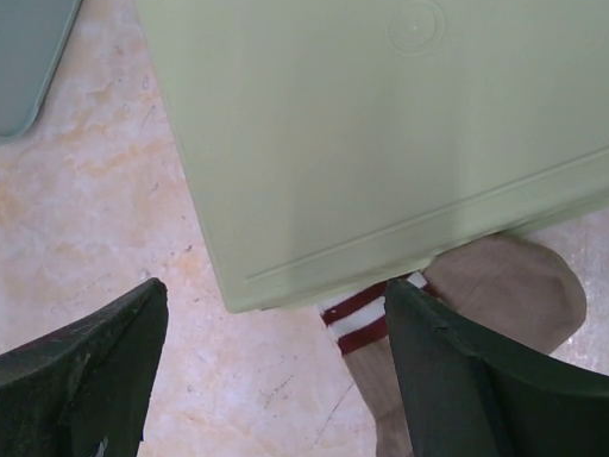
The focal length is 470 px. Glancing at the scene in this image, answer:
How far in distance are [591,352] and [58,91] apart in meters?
0.420

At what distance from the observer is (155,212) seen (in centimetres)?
34.6

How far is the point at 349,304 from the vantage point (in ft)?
0.975

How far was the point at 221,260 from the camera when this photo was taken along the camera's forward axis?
235 millimetres

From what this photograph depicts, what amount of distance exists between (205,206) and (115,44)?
0.203m

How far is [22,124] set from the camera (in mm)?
381

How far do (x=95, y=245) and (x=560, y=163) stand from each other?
0.321 meters

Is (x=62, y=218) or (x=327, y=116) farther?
(x=62, y=218)

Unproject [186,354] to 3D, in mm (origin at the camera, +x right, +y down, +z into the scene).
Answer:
(-86, 91, 336)

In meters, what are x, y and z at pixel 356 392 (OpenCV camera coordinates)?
(0.033, 0.104, 0.299)

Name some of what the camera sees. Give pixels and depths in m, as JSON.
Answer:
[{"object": "pale green container", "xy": [409, 101], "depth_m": 0.208}, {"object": "tan sock", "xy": [516, 289], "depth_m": 0.268}]

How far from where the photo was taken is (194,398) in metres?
0.334

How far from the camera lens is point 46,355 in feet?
0.270

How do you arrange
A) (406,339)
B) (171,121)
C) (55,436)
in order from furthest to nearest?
1. (171,121)
2. (406,339)
3. (55,436)

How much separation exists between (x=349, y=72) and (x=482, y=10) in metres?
0.062

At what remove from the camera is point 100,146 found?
14.23 inches

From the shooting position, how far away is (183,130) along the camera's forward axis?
0.801ft

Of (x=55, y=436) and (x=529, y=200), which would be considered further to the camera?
(x=529, y=200)
